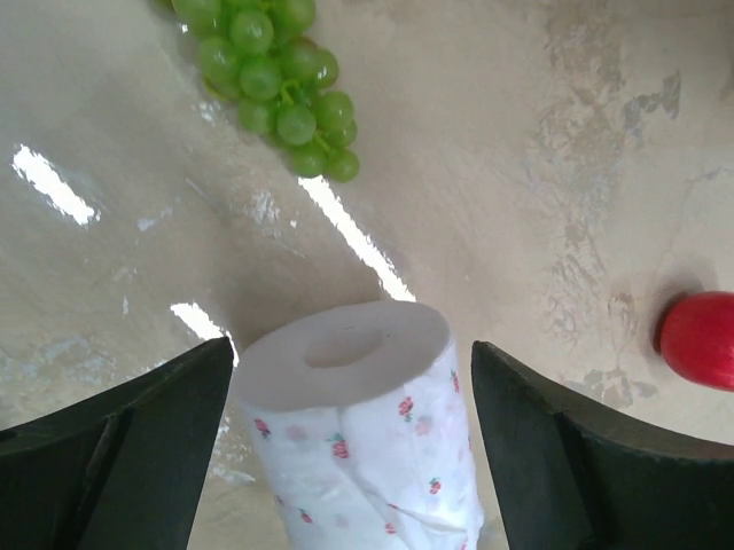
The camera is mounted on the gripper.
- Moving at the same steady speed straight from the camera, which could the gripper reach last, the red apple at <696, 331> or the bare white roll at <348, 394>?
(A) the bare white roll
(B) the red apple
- B
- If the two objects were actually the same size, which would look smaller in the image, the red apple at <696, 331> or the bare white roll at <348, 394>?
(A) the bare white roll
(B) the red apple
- B
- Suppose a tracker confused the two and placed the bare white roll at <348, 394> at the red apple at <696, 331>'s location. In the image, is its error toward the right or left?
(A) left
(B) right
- B
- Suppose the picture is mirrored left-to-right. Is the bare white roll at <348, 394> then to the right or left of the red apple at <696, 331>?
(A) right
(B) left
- A
